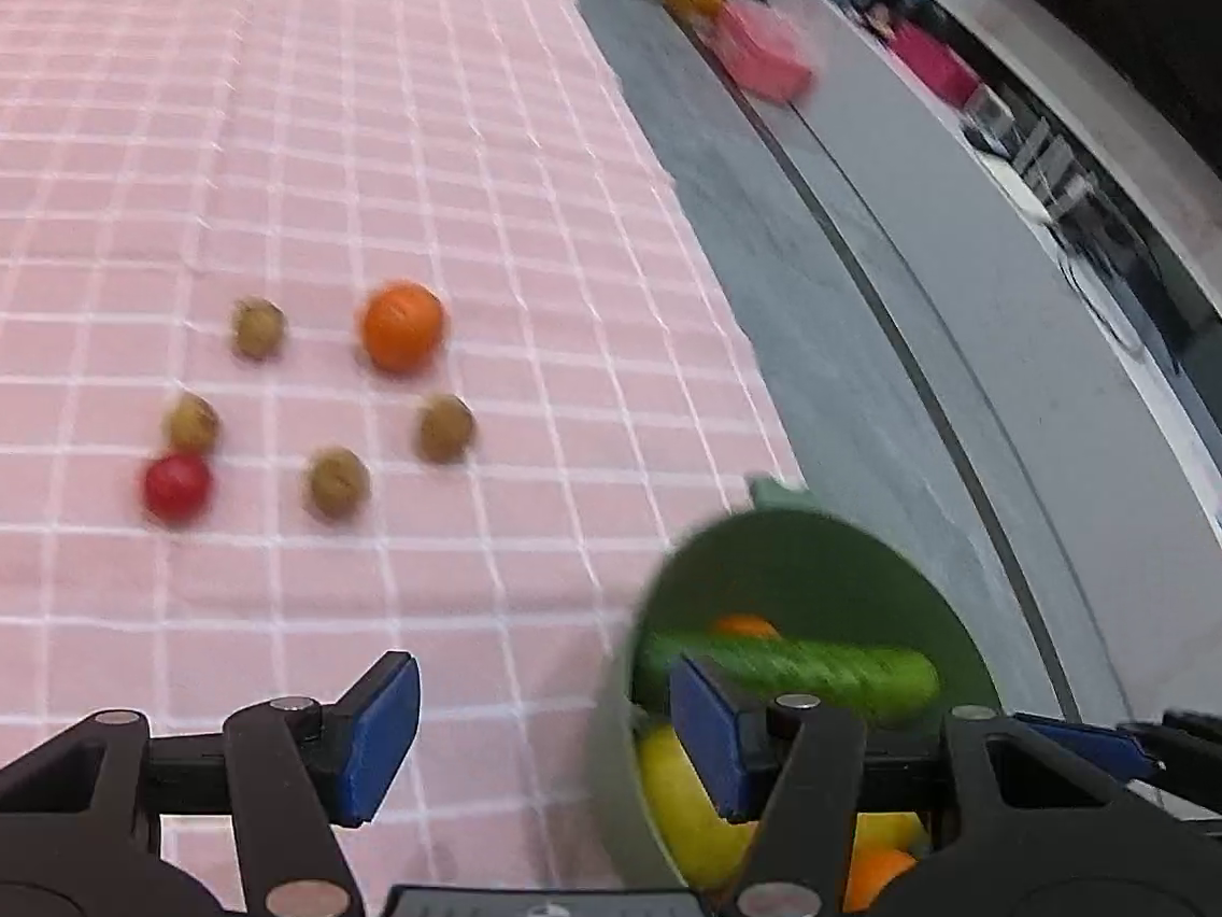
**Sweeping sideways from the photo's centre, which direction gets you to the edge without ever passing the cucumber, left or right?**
Left.

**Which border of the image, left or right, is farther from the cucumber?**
Left.

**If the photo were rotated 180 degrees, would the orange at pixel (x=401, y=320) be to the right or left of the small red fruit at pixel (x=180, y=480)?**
Left.

